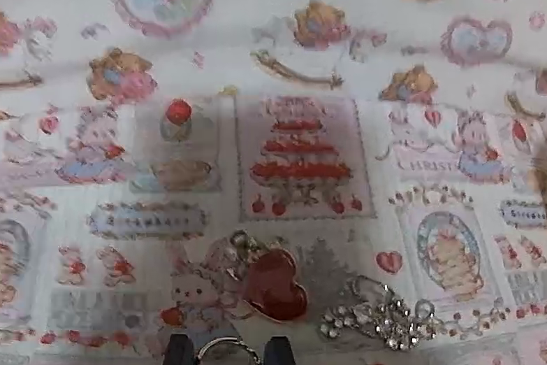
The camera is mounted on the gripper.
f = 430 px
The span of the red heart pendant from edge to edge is 0.019 m.
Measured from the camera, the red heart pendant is 0.147 m away.
